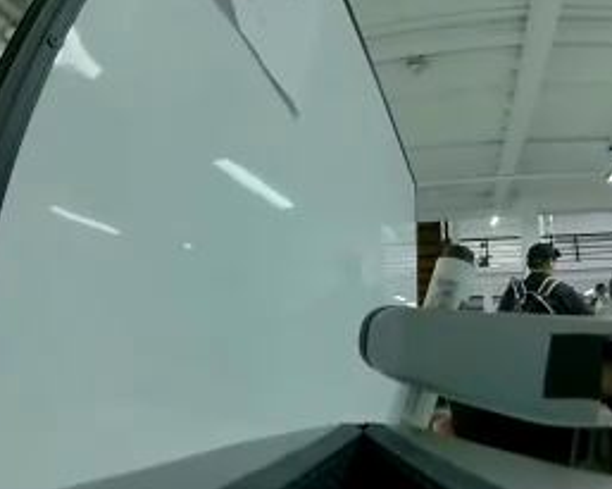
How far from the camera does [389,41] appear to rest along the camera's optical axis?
194.0cm

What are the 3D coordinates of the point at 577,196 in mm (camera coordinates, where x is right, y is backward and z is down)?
(2779, -3069, -519)

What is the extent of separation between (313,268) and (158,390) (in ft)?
0.751

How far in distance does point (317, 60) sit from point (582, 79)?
2414 mm

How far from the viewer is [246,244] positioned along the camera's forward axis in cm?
27.9

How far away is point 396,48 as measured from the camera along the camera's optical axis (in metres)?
1.988

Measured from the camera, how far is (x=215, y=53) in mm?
245

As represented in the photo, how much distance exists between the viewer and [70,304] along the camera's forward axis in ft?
0.492

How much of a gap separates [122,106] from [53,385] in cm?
13.8

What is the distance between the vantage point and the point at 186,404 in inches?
8.24

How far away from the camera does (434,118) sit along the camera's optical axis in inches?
100.94

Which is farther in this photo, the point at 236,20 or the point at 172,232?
the point at 236,20

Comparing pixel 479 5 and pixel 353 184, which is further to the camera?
pixel 479 5

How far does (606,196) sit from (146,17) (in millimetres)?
4226

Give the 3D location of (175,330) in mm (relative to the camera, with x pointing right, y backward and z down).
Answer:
(-78, -208, 50)

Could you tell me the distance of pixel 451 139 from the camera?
278.2cm

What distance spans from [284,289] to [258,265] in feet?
0.162

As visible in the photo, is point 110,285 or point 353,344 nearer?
point 110,285

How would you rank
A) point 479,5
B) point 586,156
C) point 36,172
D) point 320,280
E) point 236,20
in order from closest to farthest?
point 36,172 < point 236,20 < point 320,280 < point 479,5 < point 586,156

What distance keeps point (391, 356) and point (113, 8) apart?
214 mm

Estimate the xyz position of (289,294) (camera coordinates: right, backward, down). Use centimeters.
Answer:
(-1.6, -34.0, 4.7)

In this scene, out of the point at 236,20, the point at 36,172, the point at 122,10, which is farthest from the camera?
the point at 236,20

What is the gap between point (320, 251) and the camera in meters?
0.415
